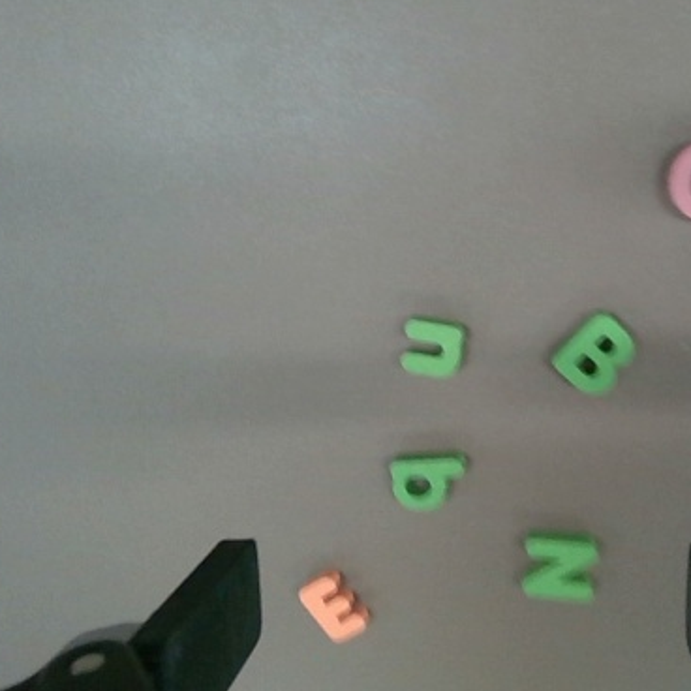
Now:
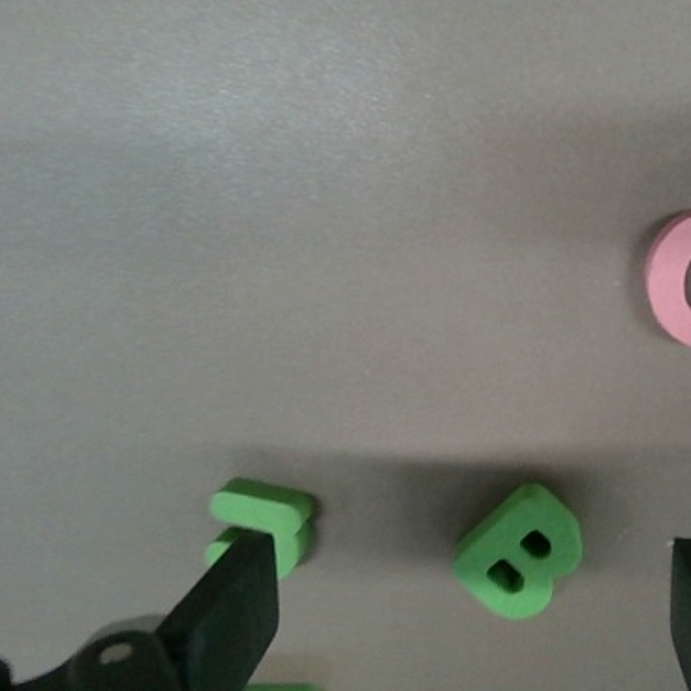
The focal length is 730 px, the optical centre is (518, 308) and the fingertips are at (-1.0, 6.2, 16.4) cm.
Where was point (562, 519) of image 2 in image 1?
[622, 330]
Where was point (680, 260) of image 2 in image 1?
[690, 170]
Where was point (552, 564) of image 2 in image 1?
[617, 357]
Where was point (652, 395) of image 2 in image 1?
[675, 254]
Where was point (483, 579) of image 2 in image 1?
[573, 368]
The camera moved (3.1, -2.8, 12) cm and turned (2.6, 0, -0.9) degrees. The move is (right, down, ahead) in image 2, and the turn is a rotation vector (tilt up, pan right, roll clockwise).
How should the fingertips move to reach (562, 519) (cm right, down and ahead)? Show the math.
Match in image 1: (622, 330)
Lens distortion: small
With the camera's turn undone = (622, 330) rotated by (-2.6, 0, 0.9) degrees = (622, 365)
Parallax in y = 365 - 519 = -154 px
Pixels from centre = 365 - 308 = 57 px
Depth = (focal length * move down - pixels from centre * move ahead) / parallax = (730 * (-2.8) - 57 * 12) / (-154) = (-2044 - 684) / (-154) = -2728 / (-154) = 17.7 cm
Right of the camera = (x - centre x) * depth / focal length = (562 - 518) * 17.7 / 730 = 1.1 cm
Down from the camera = (y - centre y) * depth / focal length = (519 - 308) * 17.7 / 730 = 5.1 cm
Offset = (right, down, depth) - fingertips = (1.1, 5.1, 17.7) - (-1.0, 6.2, 16.4) = (2.1, -1.1, 1.3) cm
Would the fingertips close on that exact spot? maybe
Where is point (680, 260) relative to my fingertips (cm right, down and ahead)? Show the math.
Match in image 1: (690, 170)
Lens distortion: small
With the camera's turn undone = (690, 170) rotated by (-2.6, 0, 0.9) degrees = (691, 207)
Parallax in y = 207 - 260 = -53 px
Pixels from centre = 207 - 308 = -101 px
Depth = (focal length * move down - pixels from centre * move ahead) / parallax = (730 * (-2.8) - (-101) * 12) / (-53) = (-2044 - (-1212)) / (-53) = -832 / (-53) = 15.7 cm
Right of the camera = (x - centre x) * depth / focal length = (680 - 518) * 15.7 / 730 = 3.5 cm
Down from the camera = (y - centre y) * depth / focal length = (260 - 308) * 15.7 / 730 = -1.0 cm
Offset = (right, down, depth) - fingertips = (3.5, -1.0, 15.7) - (-1.0, 6.2, 16.4) = (4.5, -7.2, -0.7) cm
Would the fingertips close on that exact spot? no
